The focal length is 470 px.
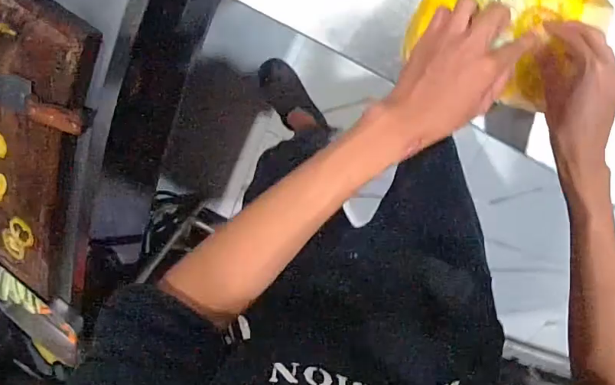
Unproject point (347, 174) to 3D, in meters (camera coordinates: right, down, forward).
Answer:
(0.032, -0.014, 0.372)

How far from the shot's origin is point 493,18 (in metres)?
0.347

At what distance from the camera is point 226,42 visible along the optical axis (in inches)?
46.28

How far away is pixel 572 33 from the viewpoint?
35.8cm

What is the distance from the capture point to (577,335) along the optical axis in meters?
0.353

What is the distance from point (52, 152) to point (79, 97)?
0.113 m

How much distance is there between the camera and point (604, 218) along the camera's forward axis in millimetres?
352

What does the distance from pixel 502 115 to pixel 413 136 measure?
175 mm

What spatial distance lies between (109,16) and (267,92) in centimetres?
90.5

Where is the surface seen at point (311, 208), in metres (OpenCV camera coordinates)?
(0.003, 0.012, 0.367)

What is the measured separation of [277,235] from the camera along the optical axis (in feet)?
1.190

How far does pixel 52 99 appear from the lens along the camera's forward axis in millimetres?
543

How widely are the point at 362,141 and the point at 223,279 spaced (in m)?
0.153

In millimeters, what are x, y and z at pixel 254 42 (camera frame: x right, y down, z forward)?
(-159, -409, 1260)

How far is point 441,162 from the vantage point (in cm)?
80.1

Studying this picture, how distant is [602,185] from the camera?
0.356m
